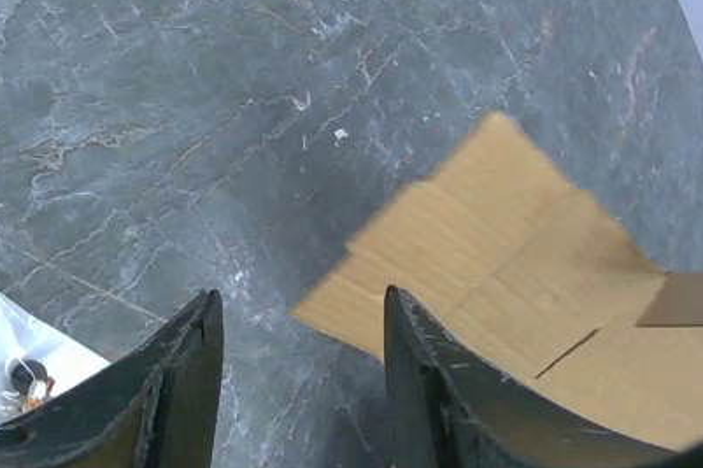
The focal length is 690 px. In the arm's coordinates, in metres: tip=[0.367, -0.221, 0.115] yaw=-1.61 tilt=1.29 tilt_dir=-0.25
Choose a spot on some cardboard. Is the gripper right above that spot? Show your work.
Cardboard: at (523, 242)
Where the gripper would land: (117, 365)
Error right in the image ≈ 0.083 m
Error up in the image ≈ 0.031 m
Image right, in the arm's axes = (cos(yaw), sin(yaw)) = (cos(-1.61), sin(-1.61)) = (-0.039, -0.999)
Image up, in the arm's axes = (-sin(yaw), cos(yaw)) = (0.999, -0.039)
Move = error right × image right + error up × image up = 0.083 × (-0.039, -0.999) + 0.031 × (0.999, -0.039) = (0.028, -0.084) m
New position = tip + move = (0.367, -0.221) + (0.028, -0.084) = (0.395, -0.305) m
Length of the move = √(0.028² + (-0.084)²) = 0.089 m
Lined up (within 0.02 m)? 0.089 ≥ 0.02, so no
